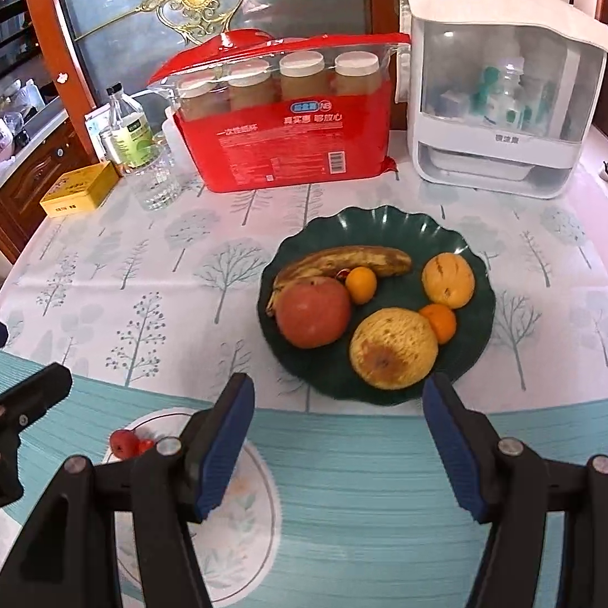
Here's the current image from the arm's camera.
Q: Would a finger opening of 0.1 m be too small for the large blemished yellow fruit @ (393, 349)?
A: no
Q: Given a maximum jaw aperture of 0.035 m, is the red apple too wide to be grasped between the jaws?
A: yes
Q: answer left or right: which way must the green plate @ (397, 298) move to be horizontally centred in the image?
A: left
